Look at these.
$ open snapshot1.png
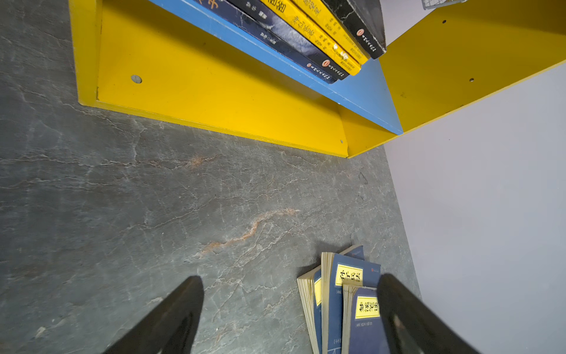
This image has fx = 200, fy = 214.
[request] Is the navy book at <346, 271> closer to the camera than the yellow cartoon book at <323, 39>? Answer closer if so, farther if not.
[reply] Farther
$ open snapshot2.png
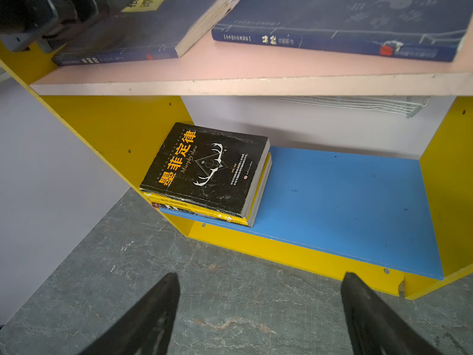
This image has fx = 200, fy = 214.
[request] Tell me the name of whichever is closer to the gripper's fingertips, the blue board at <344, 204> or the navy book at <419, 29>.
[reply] The navy book
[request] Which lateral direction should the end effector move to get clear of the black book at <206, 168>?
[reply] Right
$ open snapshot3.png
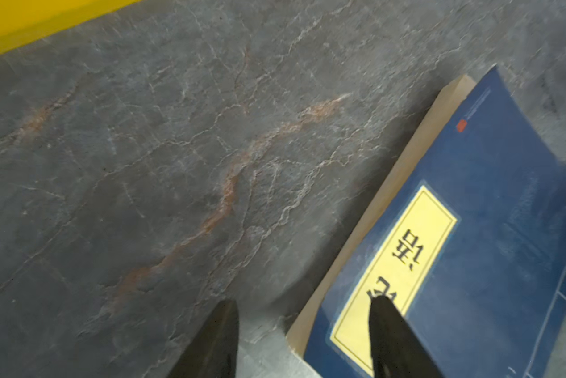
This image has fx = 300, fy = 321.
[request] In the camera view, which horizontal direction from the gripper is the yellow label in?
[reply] Right
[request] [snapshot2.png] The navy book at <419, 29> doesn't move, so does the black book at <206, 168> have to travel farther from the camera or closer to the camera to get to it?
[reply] Closer
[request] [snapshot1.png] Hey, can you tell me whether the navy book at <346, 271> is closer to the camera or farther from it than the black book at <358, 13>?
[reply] Farther
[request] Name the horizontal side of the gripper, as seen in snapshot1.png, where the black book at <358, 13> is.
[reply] Right
